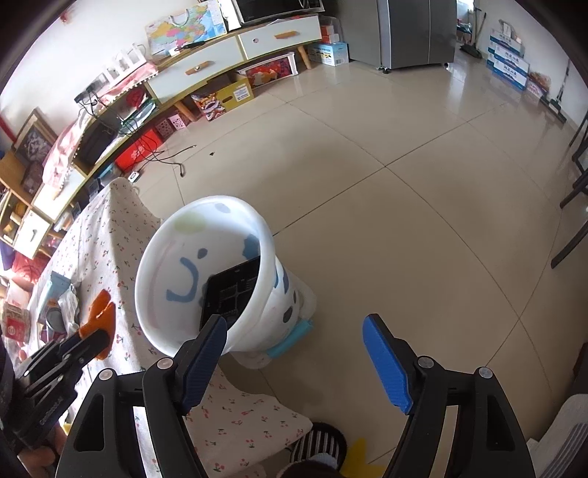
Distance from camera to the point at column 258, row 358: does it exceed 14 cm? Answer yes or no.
yes
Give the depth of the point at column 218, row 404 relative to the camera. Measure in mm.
256 mm
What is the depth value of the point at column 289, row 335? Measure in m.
0.351 m
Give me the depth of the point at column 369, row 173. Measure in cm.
60.7 cm
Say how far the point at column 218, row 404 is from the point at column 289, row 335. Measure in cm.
15.8 cm
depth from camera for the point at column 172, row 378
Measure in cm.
6.4 cm
